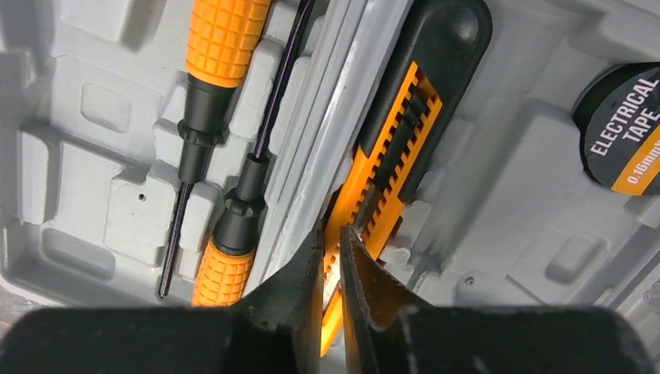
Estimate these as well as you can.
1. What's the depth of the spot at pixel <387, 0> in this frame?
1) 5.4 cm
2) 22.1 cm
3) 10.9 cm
3
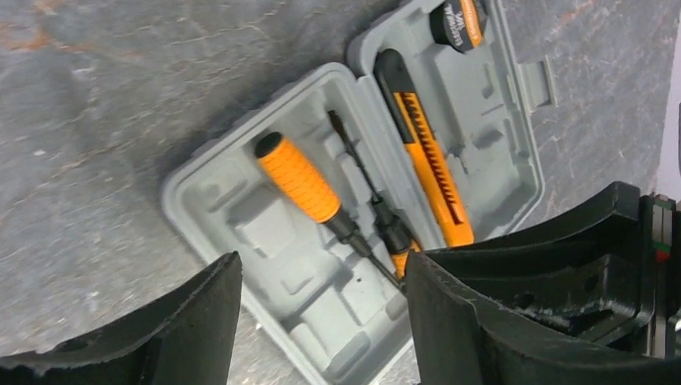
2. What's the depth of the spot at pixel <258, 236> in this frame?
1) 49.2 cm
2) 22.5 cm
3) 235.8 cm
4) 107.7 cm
2
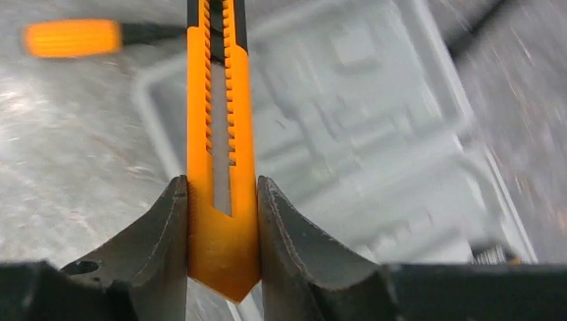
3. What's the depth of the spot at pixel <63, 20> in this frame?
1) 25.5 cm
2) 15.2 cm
1
